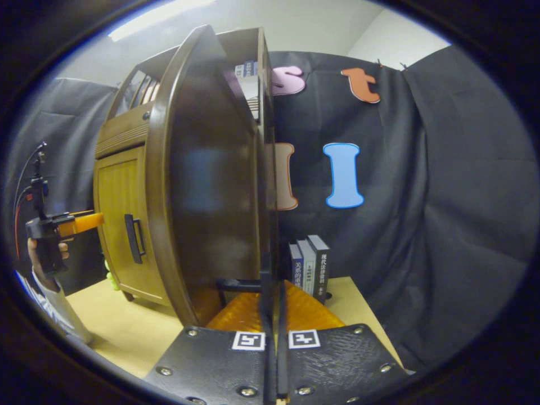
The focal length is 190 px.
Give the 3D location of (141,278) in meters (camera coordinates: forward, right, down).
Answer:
(0.358, -0.357, 0.234)

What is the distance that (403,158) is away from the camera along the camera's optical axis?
22.15 inches

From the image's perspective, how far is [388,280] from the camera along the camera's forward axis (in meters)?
0.638

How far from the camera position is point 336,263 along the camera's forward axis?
682 mm

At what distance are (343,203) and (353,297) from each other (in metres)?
0.413

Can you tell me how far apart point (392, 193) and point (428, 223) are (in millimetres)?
221

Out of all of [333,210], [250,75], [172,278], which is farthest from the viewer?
[333,210]

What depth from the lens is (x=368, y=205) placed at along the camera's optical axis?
0.636m

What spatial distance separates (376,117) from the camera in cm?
60.7

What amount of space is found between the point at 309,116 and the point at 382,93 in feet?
1.413

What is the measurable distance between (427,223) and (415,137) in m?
0.416

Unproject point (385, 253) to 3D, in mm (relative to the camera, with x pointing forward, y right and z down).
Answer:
(625, 494, 247)

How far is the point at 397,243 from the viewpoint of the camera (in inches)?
23.72

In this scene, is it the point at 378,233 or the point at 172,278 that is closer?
the point at 172,278

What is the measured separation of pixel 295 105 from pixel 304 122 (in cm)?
10.6

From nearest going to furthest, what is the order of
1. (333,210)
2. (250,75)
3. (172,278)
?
1. (172,278)
2. (250,75)
3. (333,210)

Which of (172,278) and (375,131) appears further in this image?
(375,131)

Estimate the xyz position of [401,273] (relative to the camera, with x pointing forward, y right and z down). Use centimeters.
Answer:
(61.7, 61.7, 37.3)

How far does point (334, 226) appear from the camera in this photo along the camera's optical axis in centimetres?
67.9

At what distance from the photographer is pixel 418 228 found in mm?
559

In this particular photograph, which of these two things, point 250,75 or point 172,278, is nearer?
point 172,278

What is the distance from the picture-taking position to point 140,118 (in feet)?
1.069

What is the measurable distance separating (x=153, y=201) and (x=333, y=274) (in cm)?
78.2
